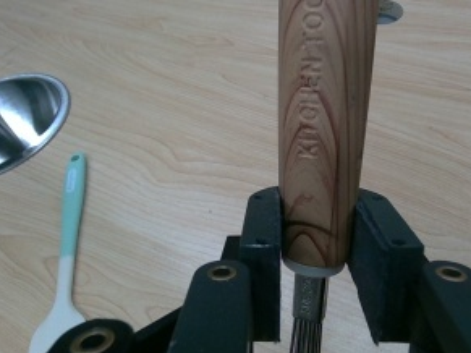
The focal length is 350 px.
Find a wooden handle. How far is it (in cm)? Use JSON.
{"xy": [326, 26], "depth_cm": 7.9}
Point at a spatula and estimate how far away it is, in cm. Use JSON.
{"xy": [63, 318], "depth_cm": 23.4}
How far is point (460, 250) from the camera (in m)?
0.235
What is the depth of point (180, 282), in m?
0.243
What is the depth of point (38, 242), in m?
0.274
